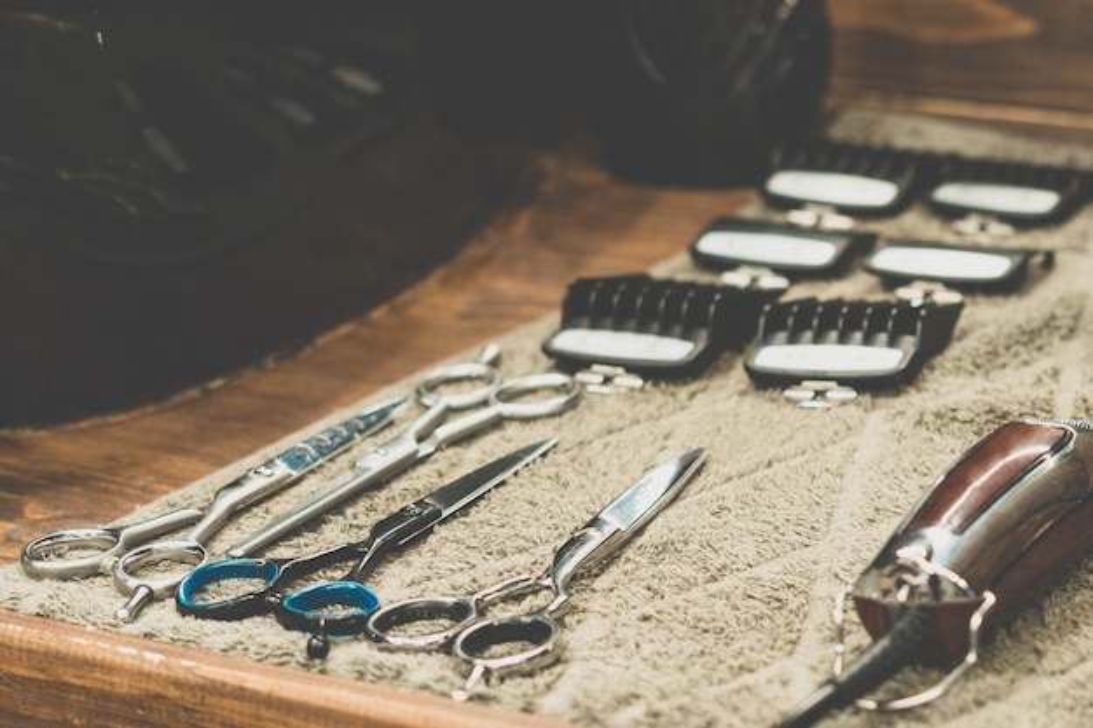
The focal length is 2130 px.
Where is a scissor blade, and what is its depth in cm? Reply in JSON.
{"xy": [484, 479], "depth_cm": 66.8}
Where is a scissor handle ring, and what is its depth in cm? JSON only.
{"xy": [421, 613], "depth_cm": 59.7}
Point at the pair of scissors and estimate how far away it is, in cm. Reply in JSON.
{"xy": [203, 521], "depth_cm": 64.6}
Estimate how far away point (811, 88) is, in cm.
96.8
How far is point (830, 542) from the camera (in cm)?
62.9
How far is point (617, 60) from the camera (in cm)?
94.3
